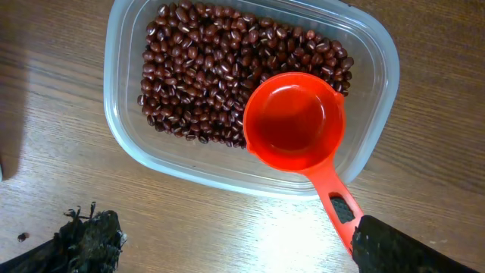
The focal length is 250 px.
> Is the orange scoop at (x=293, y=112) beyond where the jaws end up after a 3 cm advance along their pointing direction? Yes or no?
yes
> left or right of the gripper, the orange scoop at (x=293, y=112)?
right
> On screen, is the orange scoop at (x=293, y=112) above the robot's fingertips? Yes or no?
yes
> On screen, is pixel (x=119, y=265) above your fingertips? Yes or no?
no
